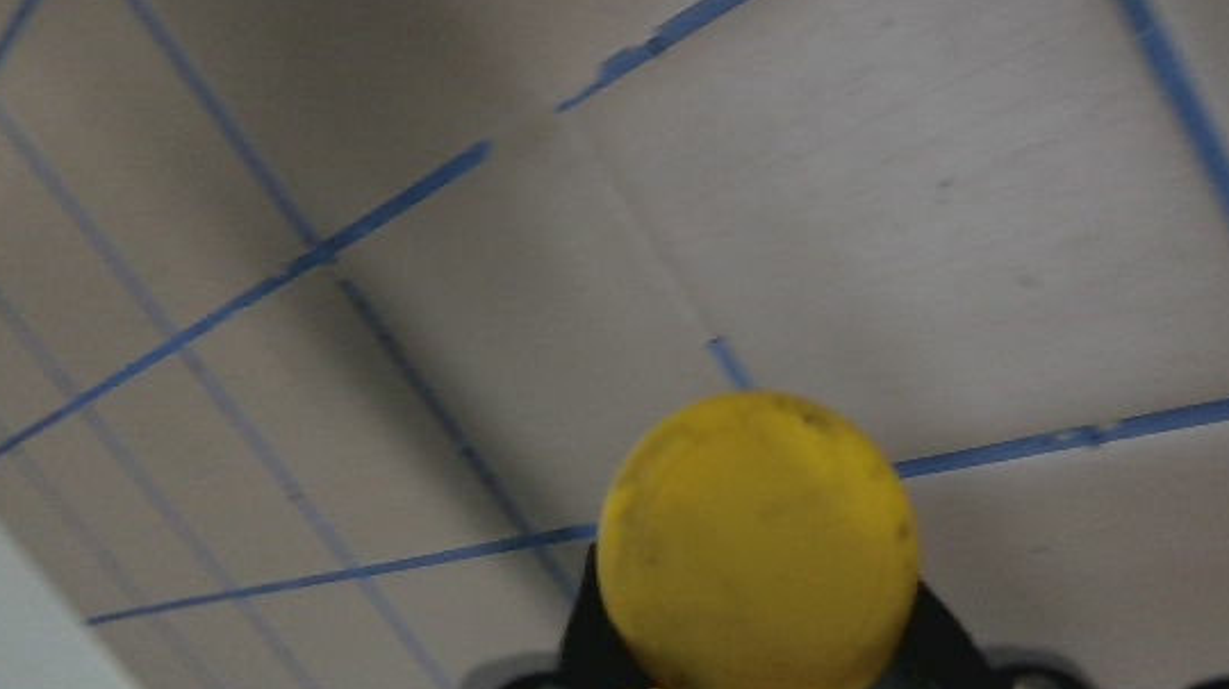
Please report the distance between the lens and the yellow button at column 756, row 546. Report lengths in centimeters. approximately 12.7 centimeters
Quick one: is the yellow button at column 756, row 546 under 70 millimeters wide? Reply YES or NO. YES
